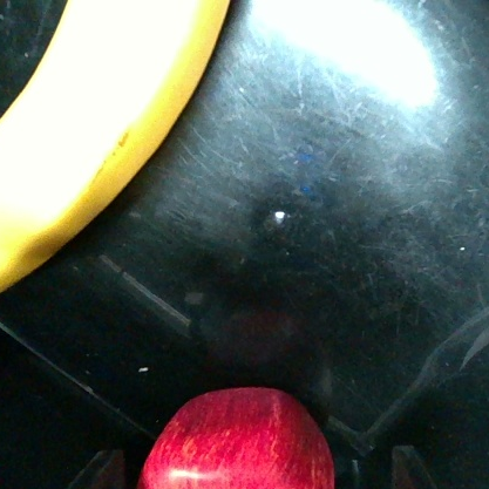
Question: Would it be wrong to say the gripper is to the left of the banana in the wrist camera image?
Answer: yes

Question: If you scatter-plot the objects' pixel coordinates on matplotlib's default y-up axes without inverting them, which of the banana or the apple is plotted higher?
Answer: the apple

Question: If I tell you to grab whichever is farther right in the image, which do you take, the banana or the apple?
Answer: the apple

